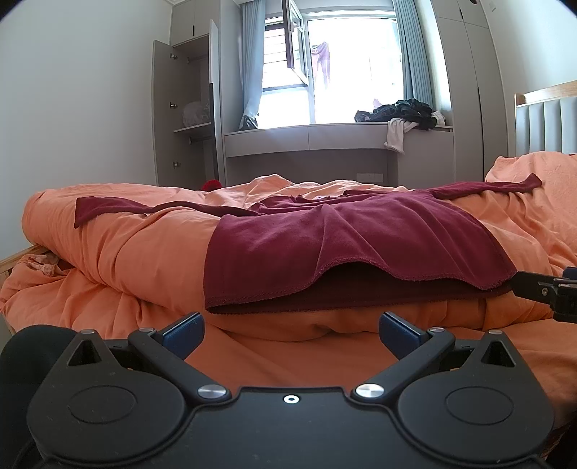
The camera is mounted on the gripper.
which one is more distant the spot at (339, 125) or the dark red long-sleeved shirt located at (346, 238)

spot at (339, 125)

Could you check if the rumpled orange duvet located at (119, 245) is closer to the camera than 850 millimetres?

yes

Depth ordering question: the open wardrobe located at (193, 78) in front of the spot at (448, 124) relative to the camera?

no

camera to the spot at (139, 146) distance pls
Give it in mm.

1741

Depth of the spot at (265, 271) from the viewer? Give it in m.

0.244

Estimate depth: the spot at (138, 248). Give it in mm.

333

